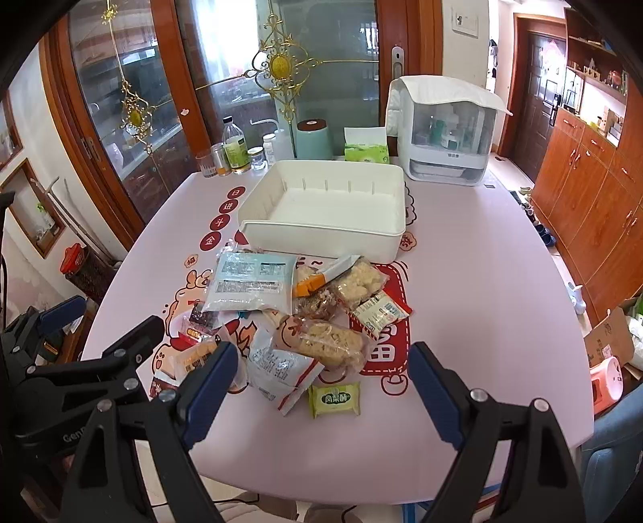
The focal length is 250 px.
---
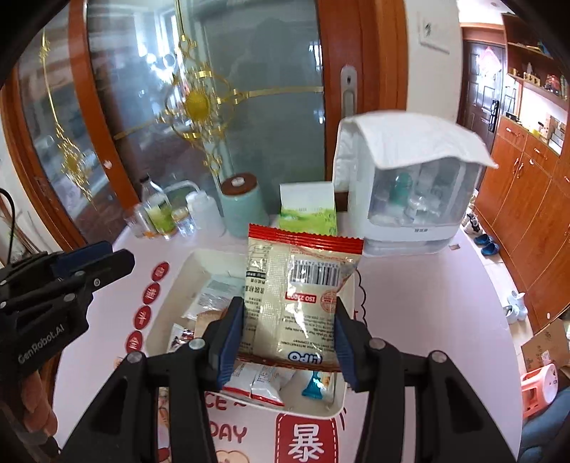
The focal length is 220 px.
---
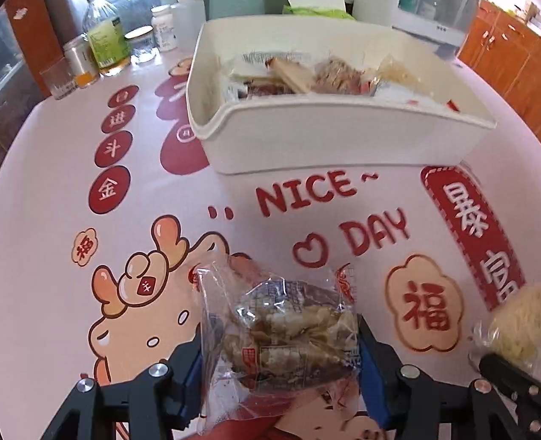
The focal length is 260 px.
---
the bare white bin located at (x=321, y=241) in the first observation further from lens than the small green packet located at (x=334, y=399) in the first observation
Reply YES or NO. YES
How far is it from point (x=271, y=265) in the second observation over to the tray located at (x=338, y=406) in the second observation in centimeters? My estimate is 22.2 centimetres.
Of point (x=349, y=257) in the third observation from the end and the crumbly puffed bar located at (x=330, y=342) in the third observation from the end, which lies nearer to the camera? Should be the crumbly puffed bar located at (x=330, y=342) in the third observation from the end.
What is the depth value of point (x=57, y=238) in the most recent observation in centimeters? About 21.1 centimetres from the camera.
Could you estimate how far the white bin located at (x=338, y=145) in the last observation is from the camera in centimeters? Estimated at 21.8 centimetres.
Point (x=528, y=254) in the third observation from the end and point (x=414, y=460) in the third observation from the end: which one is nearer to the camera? Point (x=414, y=460) in the third observation from the end is nearer the lens.
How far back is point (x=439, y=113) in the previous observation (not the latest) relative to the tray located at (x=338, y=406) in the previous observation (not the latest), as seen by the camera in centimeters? About 14.4 centimetres.
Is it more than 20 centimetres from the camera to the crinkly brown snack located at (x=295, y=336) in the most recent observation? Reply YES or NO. NO
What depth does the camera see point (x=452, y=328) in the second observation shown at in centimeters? Close to 31.4 centimetres.
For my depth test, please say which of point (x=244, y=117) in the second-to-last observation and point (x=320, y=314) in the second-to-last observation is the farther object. I think point (x=244, y=117) in the second-to-last observation.
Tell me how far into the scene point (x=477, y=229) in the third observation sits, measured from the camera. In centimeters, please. Depth: 22.1 centimetres.
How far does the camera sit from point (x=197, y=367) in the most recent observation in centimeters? It's roughly 7.5 centimetres from the lens.
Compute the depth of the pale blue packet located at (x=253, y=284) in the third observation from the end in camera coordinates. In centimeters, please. Somewhere near 37.8 centimetres.
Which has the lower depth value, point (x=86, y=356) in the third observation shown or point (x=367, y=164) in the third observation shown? Should be point (x=86, y=356) in the third observation shown.
